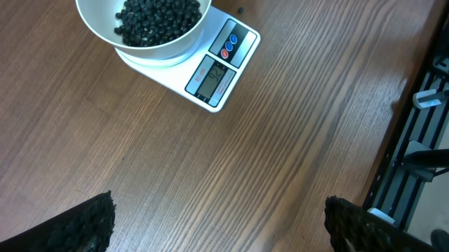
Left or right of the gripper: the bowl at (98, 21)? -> left
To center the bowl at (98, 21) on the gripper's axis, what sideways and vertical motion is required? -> left by 163 millimetres, up by 67 millimetres
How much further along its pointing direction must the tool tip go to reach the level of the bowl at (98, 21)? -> 249 millimetres
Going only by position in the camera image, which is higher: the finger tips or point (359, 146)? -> point (359, 146)
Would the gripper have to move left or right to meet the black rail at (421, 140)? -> right
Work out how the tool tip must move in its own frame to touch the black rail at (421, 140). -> right by 300 millimetres, down by 98 millimetres, forward by 230 millimetres
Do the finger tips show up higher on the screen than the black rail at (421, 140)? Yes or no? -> no
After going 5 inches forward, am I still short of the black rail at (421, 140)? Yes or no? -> yes
